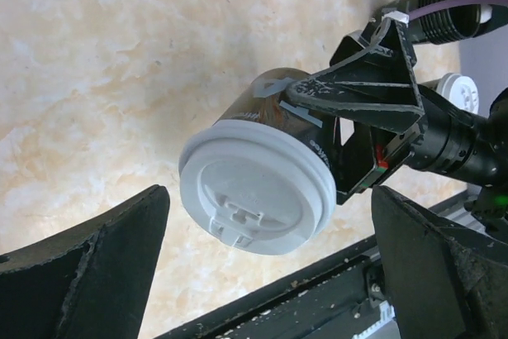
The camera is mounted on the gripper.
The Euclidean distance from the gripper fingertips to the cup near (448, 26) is 424 millimetres.
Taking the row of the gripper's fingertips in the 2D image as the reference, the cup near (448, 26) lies above it.
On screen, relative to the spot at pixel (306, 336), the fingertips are higher.
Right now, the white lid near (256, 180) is 36 millimetres from the gripper tips.
